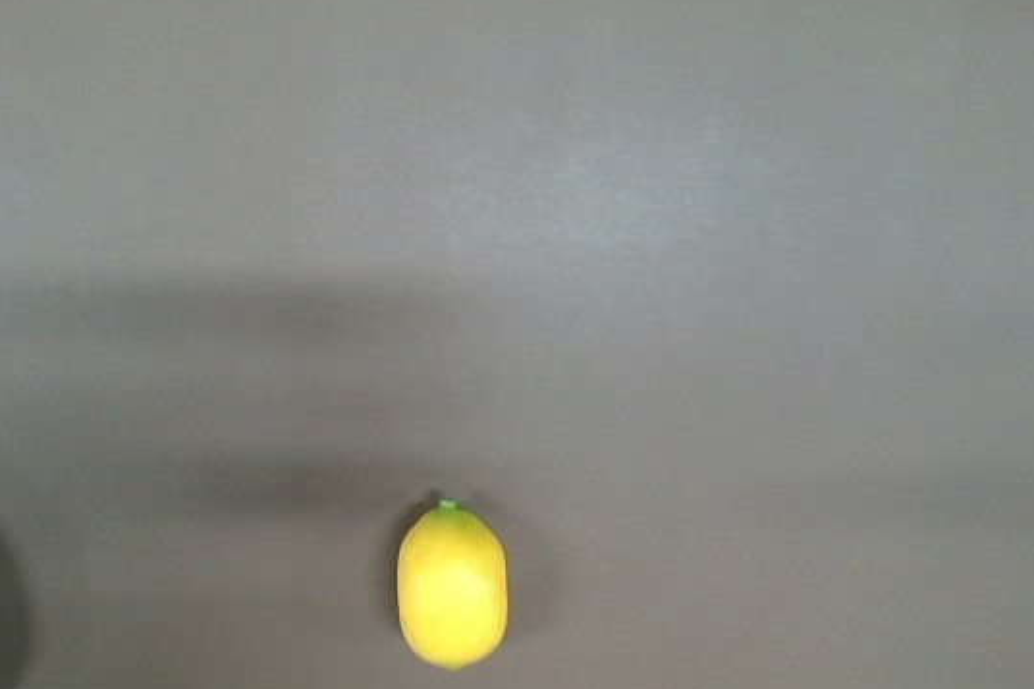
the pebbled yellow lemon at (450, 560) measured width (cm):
5.5
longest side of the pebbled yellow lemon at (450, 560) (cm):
8.8
